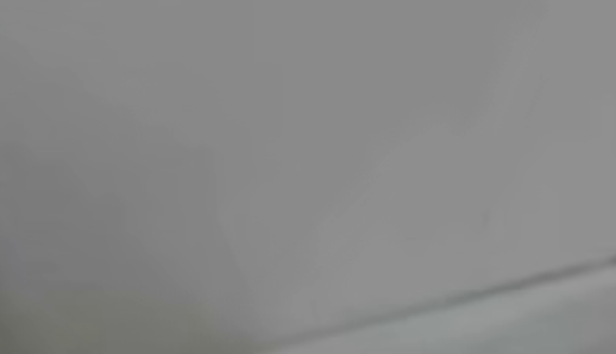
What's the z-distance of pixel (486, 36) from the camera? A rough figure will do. Approximately 66 cm.
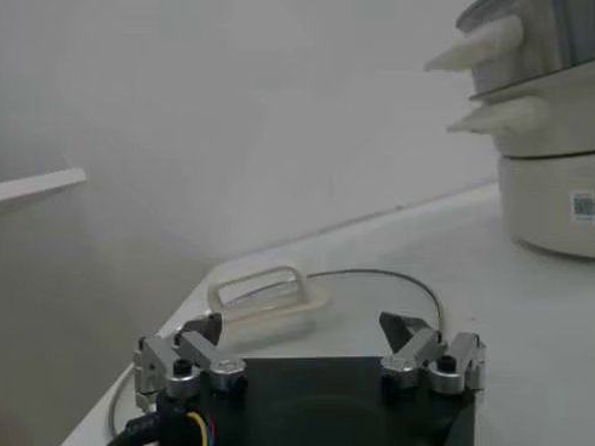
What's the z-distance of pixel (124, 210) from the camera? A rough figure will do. Approximately 73 cm.
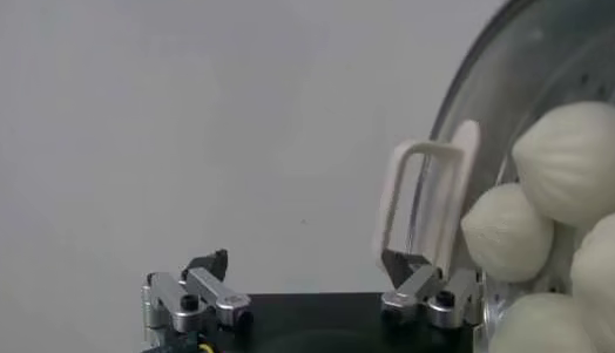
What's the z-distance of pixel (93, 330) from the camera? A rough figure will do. Approximately 55 cm.
